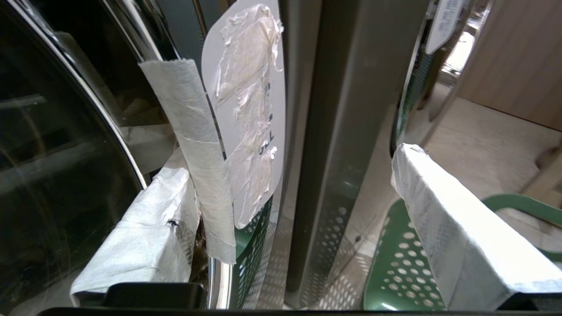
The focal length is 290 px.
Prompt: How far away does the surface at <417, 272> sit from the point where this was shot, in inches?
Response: Its depth is about 18.8 inches.

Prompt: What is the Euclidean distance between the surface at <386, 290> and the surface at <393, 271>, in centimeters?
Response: The distance is about 5.7 centimeters.

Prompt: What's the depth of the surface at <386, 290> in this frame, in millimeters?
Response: 527 millimeters.

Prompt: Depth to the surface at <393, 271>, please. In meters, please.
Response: It's about 0.496 meters away.

